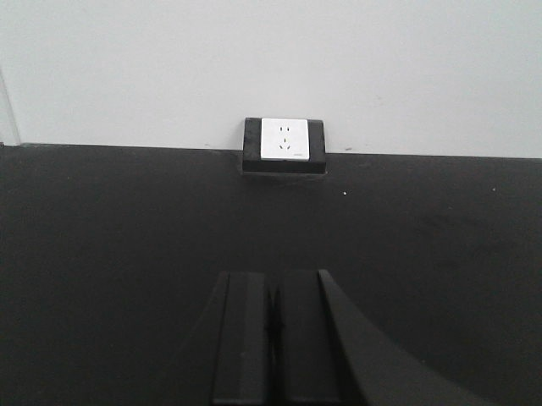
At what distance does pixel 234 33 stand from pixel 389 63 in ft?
0.889

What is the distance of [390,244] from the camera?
569 mm

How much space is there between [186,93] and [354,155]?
333mm

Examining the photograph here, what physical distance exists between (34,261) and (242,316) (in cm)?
50.9

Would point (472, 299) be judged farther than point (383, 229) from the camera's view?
No

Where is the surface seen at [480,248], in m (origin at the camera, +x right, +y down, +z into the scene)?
(0.283, 0.080, 0.571)

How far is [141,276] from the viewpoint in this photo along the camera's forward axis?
50.0 cm

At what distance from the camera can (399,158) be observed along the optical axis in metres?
0.797

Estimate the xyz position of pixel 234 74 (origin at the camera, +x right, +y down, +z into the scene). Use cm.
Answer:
(-6.5, -20.2, 73.5)

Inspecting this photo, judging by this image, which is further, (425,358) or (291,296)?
(425,358)

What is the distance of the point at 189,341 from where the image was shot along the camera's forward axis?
3.43 inches

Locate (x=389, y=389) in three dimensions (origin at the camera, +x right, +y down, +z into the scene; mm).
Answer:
(19, 32, 68)

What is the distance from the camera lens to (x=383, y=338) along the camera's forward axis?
8.6 centimetres

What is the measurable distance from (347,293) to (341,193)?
22.8 centimetres

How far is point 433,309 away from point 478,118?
459 millimetres

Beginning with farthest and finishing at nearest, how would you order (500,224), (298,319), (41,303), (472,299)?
(500,224), (472,299), (41,303), (298,319)

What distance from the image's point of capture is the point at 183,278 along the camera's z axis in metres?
0.498

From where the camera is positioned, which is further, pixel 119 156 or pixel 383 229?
pixel 119 156

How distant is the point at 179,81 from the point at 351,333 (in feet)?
2.340

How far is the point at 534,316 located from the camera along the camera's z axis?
1.532 ft

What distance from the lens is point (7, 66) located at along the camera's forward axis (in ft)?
2.371

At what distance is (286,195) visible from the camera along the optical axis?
0.667m

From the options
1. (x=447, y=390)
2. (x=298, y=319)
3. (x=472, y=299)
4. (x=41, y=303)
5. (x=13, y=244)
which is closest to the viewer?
(x=447, y=390)
